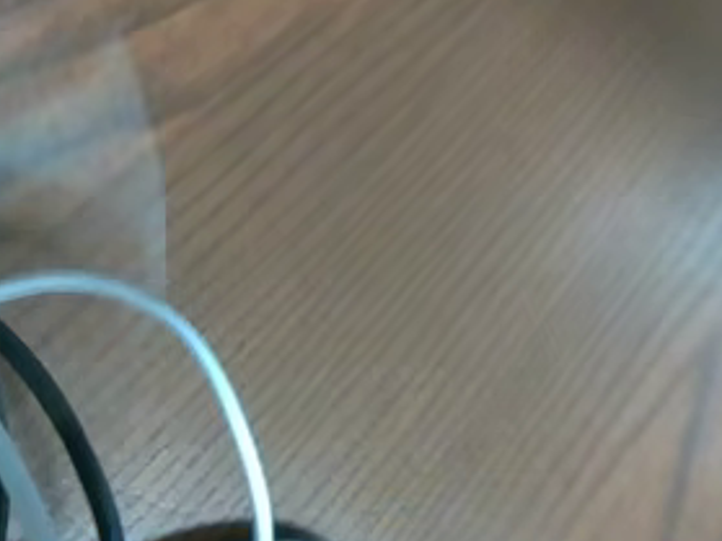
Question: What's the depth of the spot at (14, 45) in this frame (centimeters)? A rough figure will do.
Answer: Close to 17 centimeters.

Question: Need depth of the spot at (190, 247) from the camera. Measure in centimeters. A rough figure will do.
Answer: 19 centimeters, roughly.

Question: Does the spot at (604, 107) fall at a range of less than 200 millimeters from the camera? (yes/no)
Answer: no

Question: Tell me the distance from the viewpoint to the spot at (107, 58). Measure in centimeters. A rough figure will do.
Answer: Maybe 19 centimeters.

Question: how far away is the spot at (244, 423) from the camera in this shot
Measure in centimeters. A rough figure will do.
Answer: Depth: 19 centimeters.

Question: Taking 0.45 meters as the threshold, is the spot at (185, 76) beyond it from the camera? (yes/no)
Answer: no

